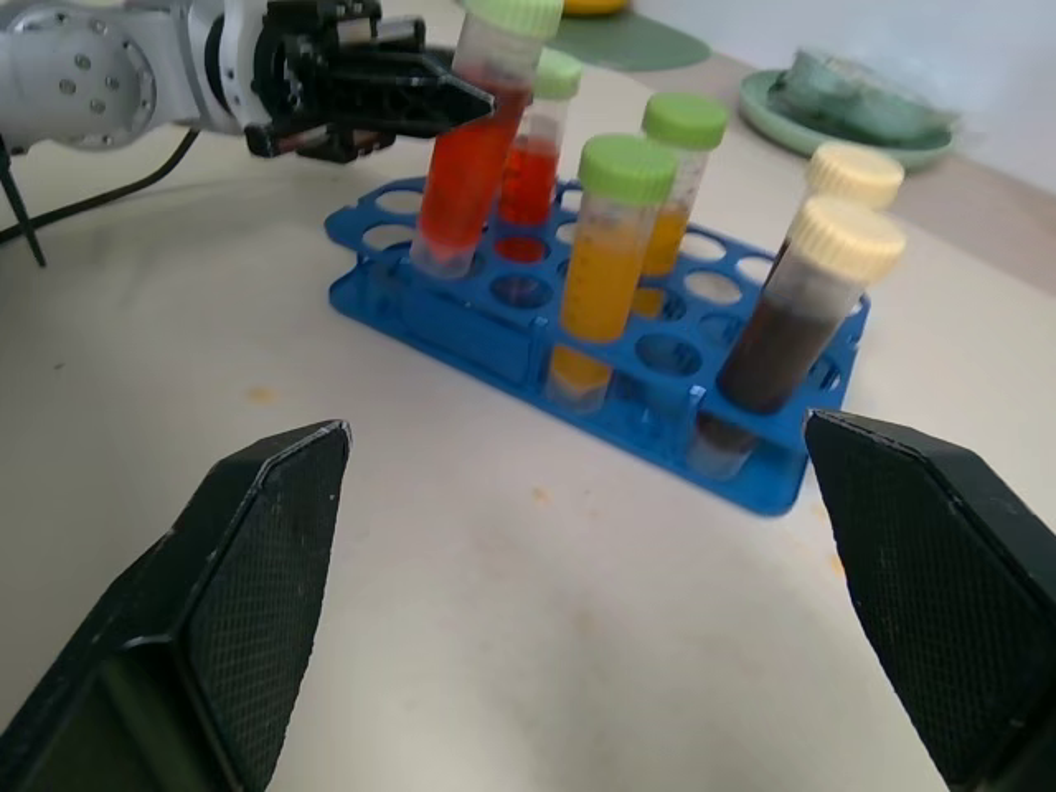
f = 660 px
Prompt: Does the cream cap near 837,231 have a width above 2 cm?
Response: yes

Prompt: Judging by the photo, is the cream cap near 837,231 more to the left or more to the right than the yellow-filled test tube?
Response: right

